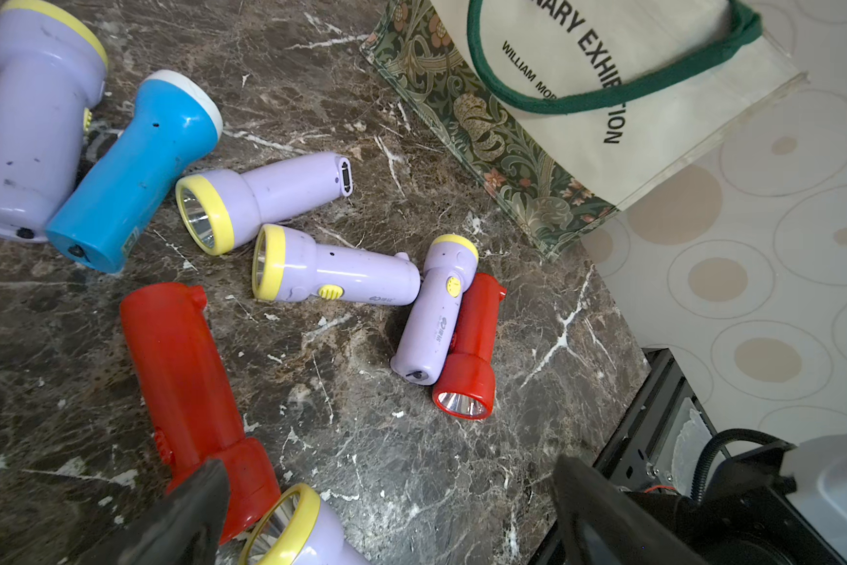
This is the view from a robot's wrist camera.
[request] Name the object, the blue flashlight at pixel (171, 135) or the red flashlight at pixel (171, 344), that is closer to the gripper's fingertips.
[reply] The red flashlight
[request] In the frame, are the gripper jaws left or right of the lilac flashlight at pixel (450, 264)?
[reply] Left
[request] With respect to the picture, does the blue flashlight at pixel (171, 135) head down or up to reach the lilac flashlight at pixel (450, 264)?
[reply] Down
